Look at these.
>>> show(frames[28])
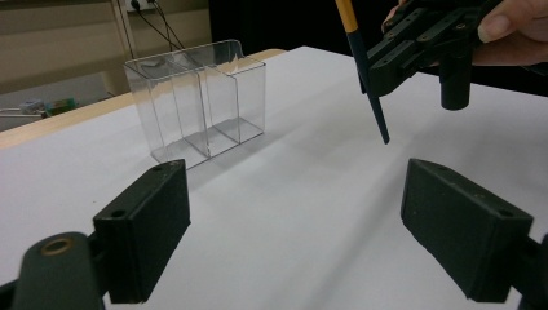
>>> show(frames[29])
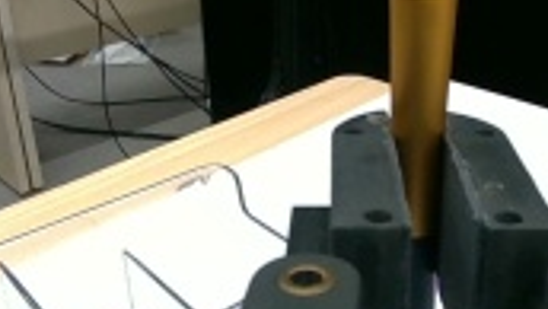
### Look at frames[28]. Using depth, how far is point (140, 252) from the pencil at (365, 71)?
176 mm

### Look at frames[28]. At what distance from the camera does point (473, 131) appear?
375 mm

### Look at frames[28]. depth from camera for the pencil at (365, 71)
191 mm

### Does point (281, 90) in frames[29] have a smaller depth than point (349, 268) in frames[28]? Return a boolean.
False

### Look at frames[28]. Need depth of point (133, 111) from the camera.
392 mm

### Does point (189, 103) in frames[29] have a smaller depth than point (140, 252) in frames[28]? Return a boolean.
False

